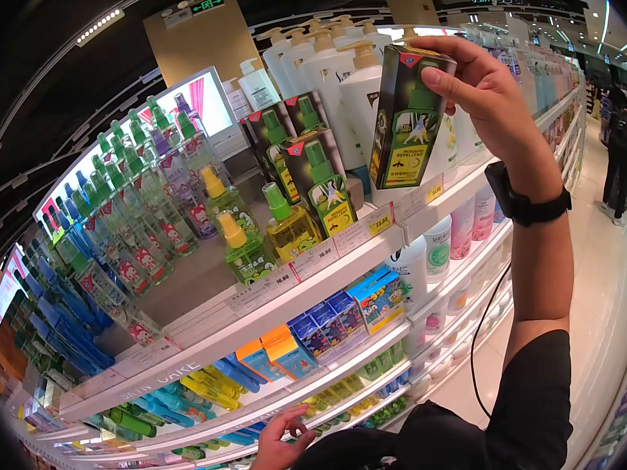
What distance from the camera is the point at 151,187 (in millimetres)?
319

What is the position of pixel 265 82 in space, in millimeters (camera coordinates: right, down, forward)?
(-141, -433, 578)

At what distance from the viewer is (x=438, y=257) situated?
0.480m

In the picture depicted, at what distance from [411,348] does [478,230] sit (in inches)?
15.93

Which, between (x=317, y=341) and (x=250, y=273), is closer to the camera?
(x=250, y=273)

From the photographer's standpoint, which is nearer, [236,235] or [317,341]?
[236,235]

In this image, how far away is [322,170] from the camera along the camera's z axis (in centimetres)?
27.0

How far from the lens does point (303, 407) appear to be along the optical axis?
13.02 inches

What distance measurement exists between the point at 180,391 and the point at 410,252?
0.567 metres

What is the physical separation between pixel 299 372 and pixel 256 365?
0.287ft

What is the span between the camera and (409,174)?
0.245 m

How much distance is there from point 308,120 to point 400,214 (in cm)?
19.5

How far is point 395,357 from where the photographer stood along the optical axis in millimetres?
617

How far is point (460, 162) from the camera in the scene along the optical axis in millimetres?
371

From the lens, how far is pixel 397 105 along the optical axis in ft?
0.574

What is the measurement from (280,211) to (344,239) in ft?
0.291

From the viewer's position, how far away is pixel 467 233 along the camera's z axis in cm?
50.8

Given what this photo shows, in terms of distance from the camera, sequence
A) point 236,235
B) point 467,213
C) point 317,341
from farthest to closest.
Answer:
1. point 467,213
2. point 317,341
3. point 236,235

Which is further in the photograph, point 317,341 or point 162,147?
point 317,341

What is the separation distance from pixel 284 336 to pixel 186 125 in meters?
0.395

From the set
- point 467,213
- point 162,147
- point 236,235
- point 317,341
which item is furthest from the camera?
point 467,213

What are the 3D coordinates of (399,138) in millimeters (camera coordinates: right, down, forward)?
(81, -91, 204)

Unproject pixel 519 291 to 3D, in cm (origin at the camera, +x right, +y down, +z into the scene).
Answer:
(26.5, 7.4, 22.1)
